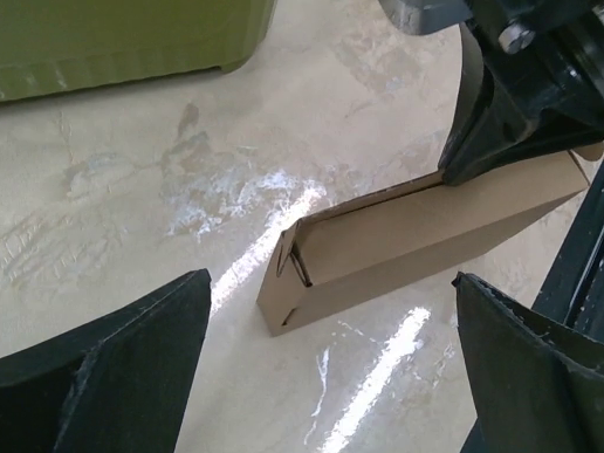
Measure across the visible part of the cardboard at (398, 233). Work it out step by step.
True size ≈ 20.9 cm
Endpoints: (261, 287), (578, 164)
Size in the image = sqrt((578 - 261)^2 + (287 - 164)^2) = 340 px
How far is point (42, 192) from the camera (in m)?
0.32
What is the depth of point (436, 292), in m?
0.38
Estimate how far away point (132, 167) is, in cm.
34.6
